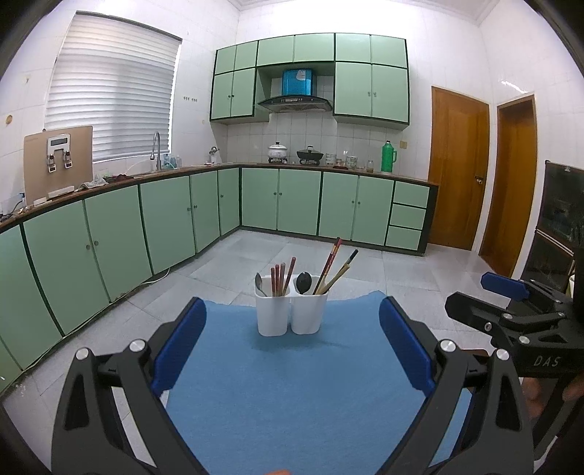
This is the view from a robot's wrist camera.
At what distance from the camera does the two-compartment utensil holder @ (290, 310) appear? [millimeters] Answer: 459 millimeters
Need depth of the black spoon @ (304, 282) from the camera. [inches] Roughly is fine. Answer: 19 inches
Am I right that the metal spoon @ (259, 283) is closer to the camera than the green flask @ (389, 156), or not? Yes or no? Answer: Yes
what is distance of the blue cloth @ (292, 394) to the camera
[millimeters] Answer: 328 millimeters
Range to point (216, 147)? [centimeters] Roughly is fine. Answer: 260 centimeters
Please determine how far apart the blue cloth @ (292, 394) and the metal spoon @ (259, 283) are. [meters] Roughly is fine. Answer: 0.24 meters
